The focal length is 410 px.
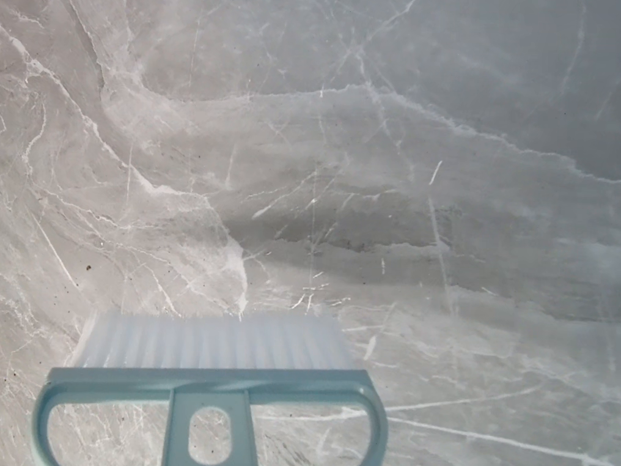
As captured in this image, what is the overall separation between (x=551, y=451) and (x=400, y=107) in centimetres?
15.6

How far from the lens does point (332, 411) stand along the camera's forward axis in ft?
0.658

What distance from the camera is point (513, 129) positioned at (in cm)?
21.8

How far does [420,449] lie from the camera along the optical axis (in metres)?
0.193

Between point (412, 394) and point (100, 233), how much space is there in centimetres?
19.5

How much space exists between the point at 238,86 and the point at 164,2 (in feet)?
0.276

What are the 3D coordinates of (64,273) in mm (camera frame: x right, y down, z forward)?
(-160, 24, 239)

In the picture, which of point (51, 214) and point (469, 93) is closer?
point (469, 93)

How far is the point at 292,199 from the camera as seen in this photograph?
227mm

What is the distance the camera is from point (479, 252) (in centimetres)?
20.8

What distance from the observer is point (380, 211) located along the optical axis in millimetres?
219

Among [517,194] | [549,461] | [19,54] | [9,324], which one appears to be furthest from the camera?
[19,54]

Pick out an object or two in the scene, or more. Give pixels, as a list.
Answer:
- brush (209, 353)

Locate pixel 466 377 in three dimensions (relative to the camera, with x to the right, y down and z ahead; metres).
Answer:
(0.065, 0.060, 0.197)

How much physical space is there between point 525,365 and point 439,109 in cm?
11.5

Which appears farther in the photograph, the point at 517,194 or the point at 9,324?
the point at 9,324

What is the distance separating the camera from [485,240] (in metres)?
0.209

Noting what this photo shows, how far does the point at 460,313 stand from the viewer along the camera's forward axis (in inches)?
8.01
